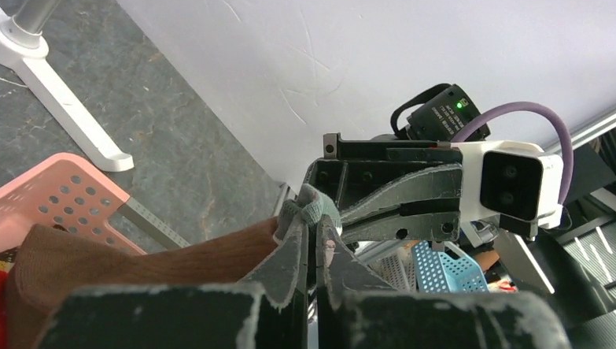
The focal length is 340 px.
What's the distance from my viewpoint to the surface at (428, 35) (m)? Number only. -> 0.692
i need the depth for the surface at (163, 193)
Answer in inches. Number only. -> 18.9
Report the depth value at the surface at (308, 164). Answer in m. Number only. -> 0.828
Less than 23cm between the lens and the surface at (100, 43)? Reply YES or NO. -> NO
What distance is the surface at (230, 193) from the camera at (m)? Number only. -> 0.624
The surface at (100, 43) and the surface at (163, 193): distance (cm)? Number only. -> 28.4
